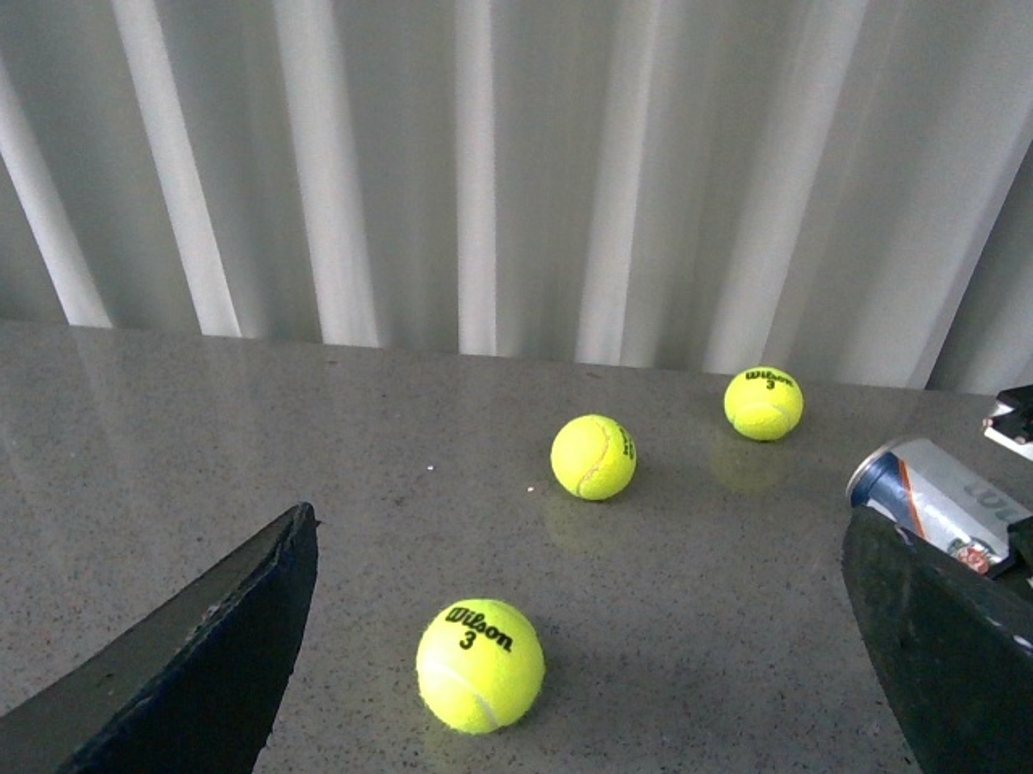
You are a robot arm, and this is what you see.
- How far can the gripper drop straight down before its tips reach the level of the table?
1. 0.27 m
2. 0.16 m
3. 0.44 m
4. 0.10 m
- 1
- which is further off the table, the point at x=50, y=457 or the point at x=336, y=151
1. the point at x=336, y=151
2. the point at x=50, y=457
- 1
